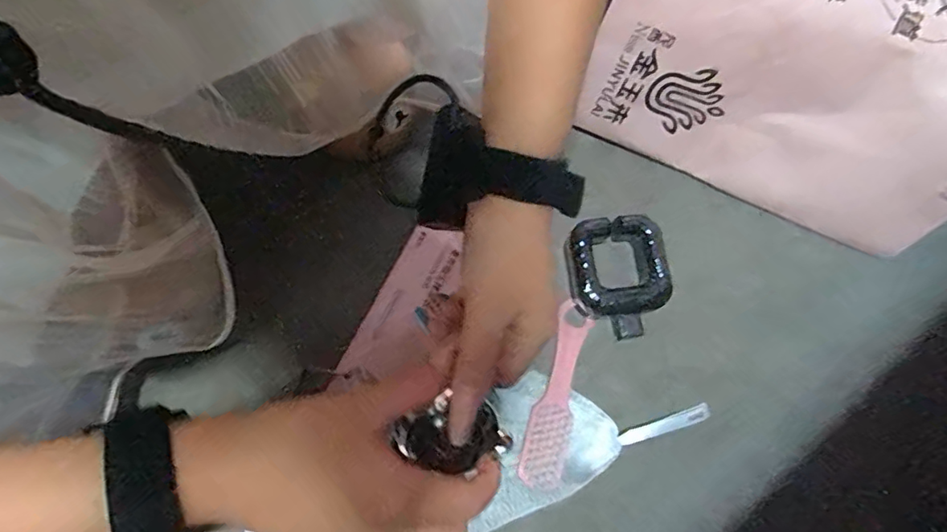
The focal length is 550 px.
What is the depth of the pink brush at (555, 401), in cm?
43.3
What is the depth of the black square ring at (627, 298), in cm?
45.2
